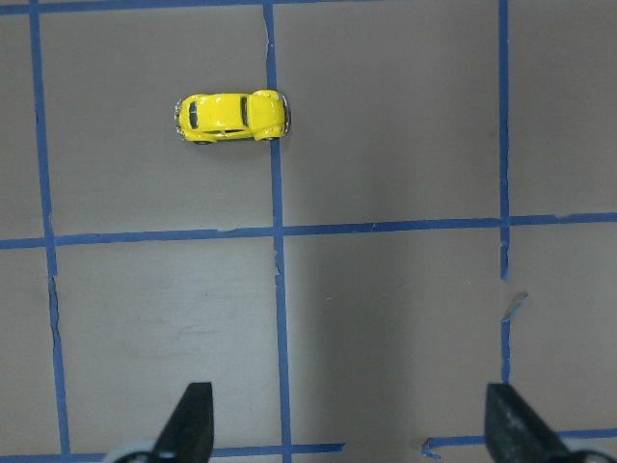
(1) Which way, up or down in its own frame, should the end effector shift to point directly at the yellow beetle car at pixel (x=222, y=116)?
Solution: You'd move up.
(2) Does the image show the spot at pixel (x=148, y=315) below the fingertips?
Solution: No.
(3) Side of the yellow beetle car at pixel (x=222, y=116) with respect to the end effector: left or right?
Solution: That's left.
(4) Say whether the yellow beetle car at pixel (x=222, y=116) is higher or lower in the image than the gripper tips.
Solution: The yellow beetle car at pixel (x=222, y=116) is higher in the image.
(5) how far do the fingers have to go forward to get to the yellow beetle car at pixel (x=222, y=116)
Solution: Something like 0.287 m.
